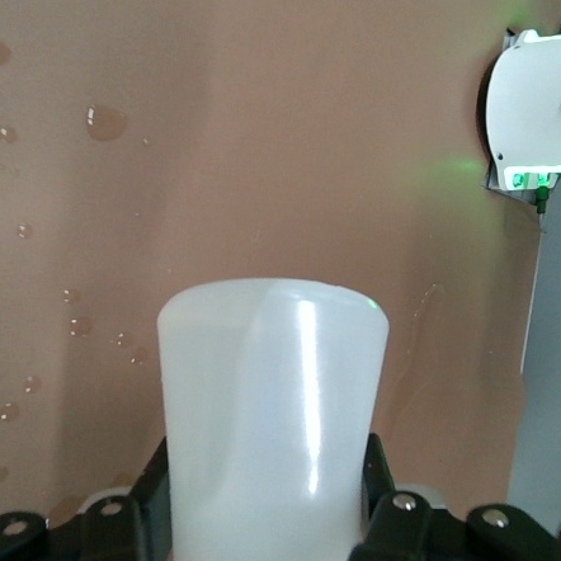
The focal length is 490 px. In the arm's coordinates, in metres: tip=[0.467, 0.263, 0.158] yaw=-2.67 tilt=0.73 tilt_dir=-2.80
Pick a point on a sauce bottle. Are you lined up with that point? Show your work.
Sauce bottle: pixel (272, 389)
Spot straight below the gripper: (94, 338)
Gap right in the image: about -0.019 m (as if seen from straight overhead; perspective puts the point's pixel right of the landing spot)
Gap up in the image: about 0.039 m (as if seen from straight overhead; perspective puts the point's pixel below the landing spot)
Image right, in the arm's axes = (cos(yaw), sin(yaw)) = (cos(-2.67), sin(-2.67)) = (-0.891, -0.454)
Image up, in the arm's axes = (-sin(yaw), cos(yaw)) = (0.454, -0.891)
Move = gap right * image right + gap up * image up = -0.019 * (-0.891, -0.454) + 0.039 * (0.454, -0.891) = (0.035, -0.026) m
New position = tip + move = (0.467, 0.263) + (0.035, -0.026) = (0.502, 0.237) m
Length of the move = sqrt(0.035^2 + (-0.026)^2) = 0.044 m
Lined up (within 0.02 m)? 0.044 >= 0.02, so no
